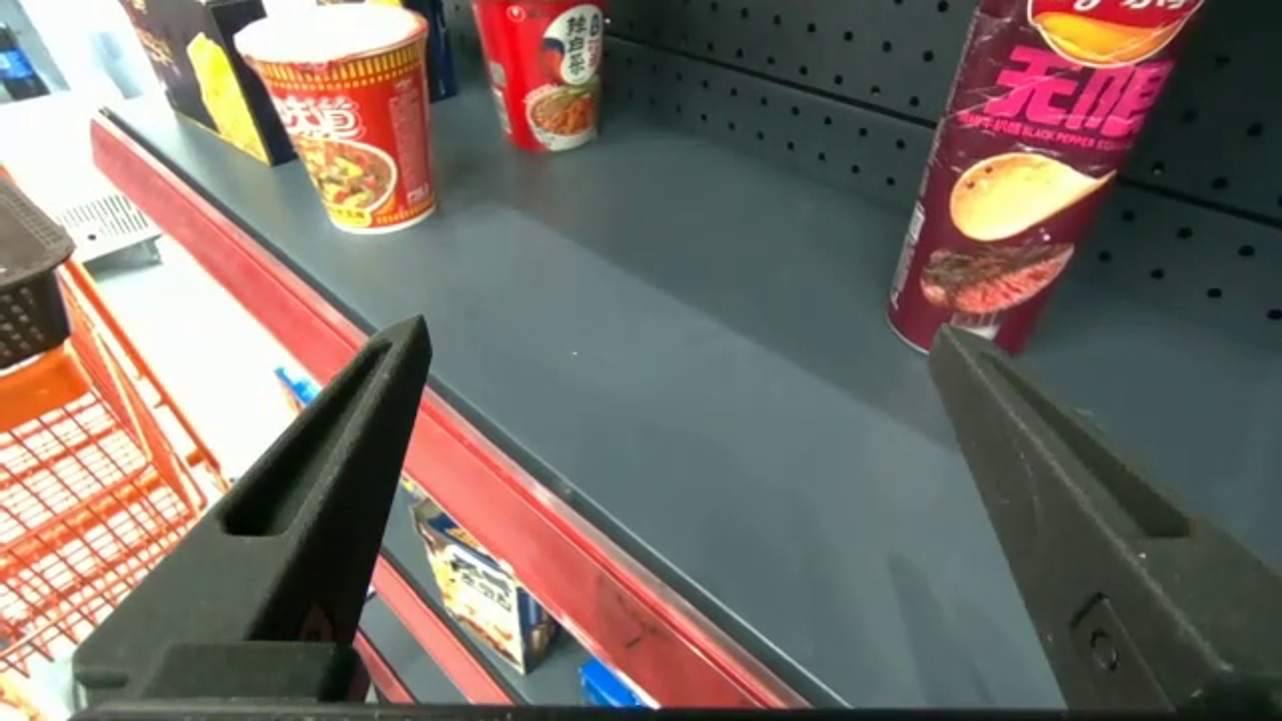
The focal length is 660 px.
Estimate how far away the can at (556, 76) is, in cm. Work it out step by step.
Physical size ≈ 7.2 cm
Opposite edges: (489, 76), (597, 76)
Size in pixels = 597 - 489 = 108 px
Distance = focal length × physical size / size in pixels = 660 × 7.2 / 108 = 44.0 cm
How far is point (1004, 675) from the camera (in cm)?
20.2
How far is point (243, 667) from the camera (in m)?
0.060
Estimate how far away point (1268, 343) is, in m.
0.313
